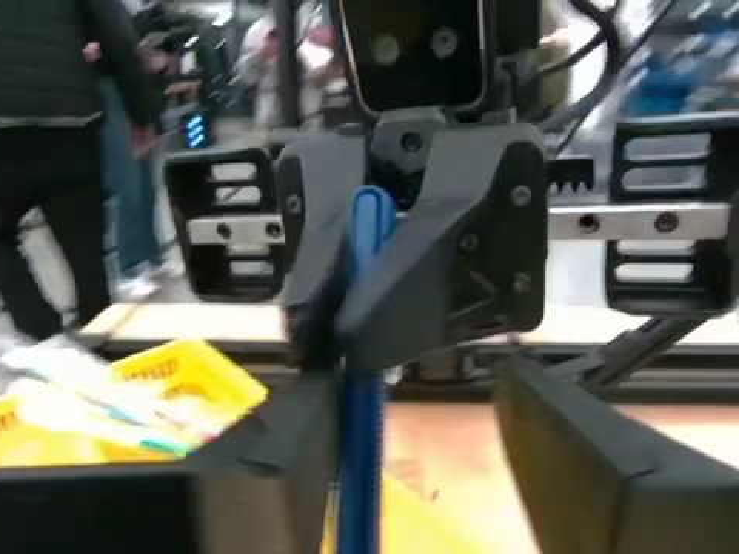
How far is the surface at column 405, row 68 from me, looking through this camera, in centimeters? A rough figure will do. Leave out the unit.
16

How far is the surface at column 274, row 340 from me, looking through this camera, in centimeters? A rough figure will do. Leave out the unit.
51

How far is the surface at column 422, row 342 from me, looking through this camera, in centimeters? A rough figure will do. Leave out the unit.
12

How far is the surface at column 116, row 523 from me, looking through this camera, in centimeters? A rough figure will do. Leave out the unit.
4

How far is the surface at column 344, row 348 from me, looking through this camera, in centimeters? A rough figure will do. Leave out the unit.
10

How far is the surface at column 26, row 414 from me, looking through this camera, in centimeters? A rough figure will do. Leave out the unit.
32

